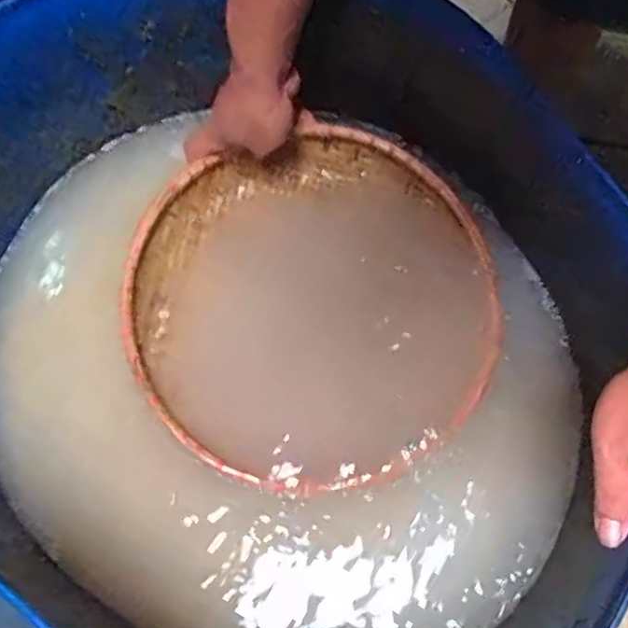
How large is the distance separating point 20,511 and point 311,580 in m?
0.28

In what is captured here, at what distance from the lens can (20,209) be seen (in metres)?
0.69

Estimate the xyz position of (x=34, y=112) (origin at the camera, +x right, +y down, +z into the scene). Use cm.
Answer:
(-25.7, -18.0, 66.0)

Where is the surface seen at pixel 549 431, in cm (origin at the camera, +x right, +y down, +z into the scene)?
(23.2, 11.9, 61.0)

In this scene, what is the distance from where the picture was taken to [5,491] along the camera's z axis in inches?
24.30

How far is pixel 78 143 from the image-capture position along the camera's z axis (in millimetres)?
714

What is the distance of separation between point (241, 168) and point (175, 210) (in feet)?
0.27

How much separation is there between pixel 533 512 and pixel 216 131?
461 millimetres

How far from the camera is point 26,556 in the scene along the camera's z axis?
0.60m

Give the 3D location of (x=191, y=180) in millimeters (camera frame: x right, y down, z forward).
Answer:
(-119, -126, 685)

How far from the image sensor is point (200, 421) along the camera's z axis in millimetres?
630

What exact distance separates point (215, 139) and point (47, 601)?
44.8 cm

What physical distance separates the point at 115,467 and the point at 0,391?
0.13 m

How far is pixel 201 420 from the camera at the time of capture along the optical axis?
63.1 cm

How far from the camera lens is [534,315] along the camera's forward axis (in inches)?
25.81

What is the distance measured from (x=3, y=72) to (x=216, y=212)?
216 millimetres

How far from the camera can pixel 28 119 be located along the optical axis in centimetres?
65.9

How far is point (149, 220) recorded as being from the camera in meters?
0.66
